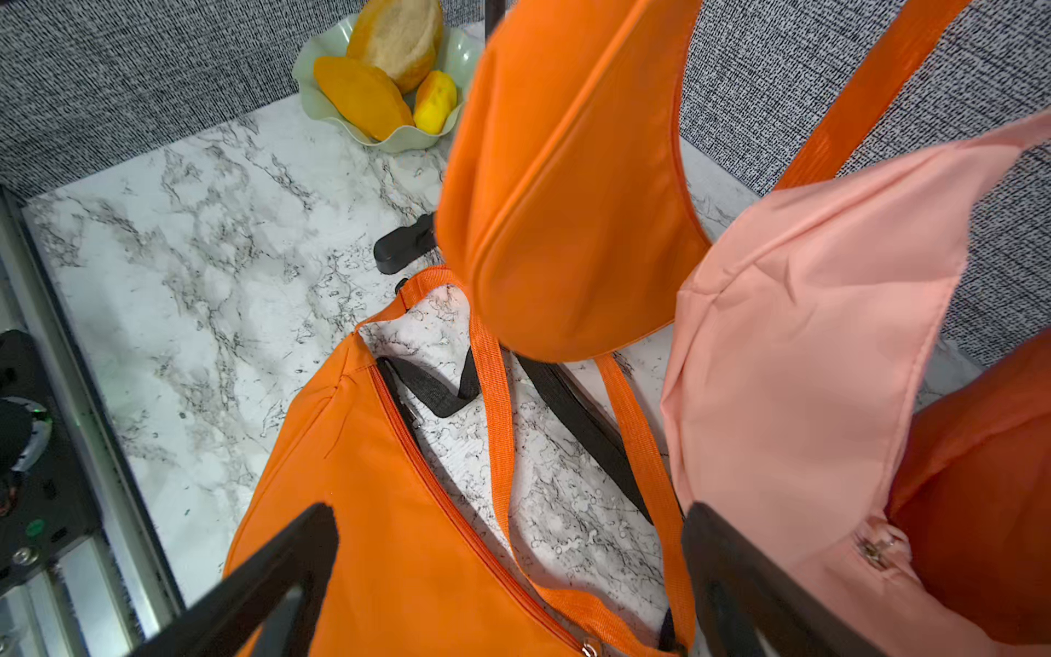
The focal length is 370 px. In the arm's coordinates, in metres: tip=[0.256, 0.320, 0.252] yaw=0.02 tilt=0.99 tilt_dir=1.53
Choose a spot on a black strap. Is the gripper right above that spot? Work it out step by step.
Black strap: at (439, 392)
Spot straight below the gripper: (487, 541)
Gap right in the image ≈ -0.049 m
Gap up in the image ≈ 0.111 m
Image right, in the arm's axes = (cos(yaw), sin(yaw)) = (cos(0.02), sin(0.02)) = (1.000, 0.020)
Image up, in the arm's axes = (-sin(yaw), cos(yaw)) = (-0.020, 1.000)
Move = gap right × image right + gap up × image up = -0.049 × (1.000, 0.020) + 0.111 × (-0.020, 1.000) = (-0.051, 0.110) m
Target = tip + move = (0.256, 0.320) + (-0.051, 0.110) = (0.205, 0.430) m
Length of the move = √((-0.051)² + 0.110²) = 0.121 m
Lined up (within 0.02 m)? 0.121 ≥ 0.02, so no
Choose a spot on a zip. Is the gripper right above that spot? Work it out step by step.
Zip: at (433, 488)
Spot straight below the gripper: (487, 541)
Gap right in the image ≈ -0.044 m
Gap up in the image ≈ 0.034 m
Image right, in the arm's axes = (cos(yaw), sin(yaw)) = (cos(0.02), sin(0.02)) = (1.000, 0.020)
Image up, in the arm's axes = (-sin(yaw), cos(yaw)) = (-0.020, 1.000)
Move = gap right × image right + gap up × image up = -0.044 × (1.000, 0.020) + 0.034 × (-0.020, 1.000) = (-0.045, 0.033) m
Target = tip + move = (0.256, 0.320) + (-0.045, 0.033) = (0.211, 0.353) m
Length of the move = √((-0.045)² + 0.033²) = 0.056 m
Lined up (within 0.02 m)? 0.056 ≥ 0.02, so no
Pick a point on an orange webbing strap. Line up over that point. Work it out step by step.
Orange webbing strap: at (494, 398)
Spot straight below the gripper: (487, 541)
Gap right in the image ≈ 0.002 m
Gap up in the image ≈ 0.108 m
Image right, in the arm's axes = (cos(yaw), sin(yaw)) = (cos(0.02), sin(0.02)) = (1.000, 0.020)
Image up, in the arm's axes = (-sin(yaw), cos(yaw)) = (-0.020, 1.000)
Move = gap right × image right + gap up × image up = 0.002 × (1.000, 0.020) + 0.108 × (-0.020, 1.000) = (0.000, 0.108) m
Target = tip + move = (0.256, 0.320) + (0.000, 0.108) = (0.256, 0.428) m
Length of the move = √(0.000² + 0.108²) = 0.108 m
Lined up before the move (within 0.02 m)? 0.108 ≥ 0.02, so no
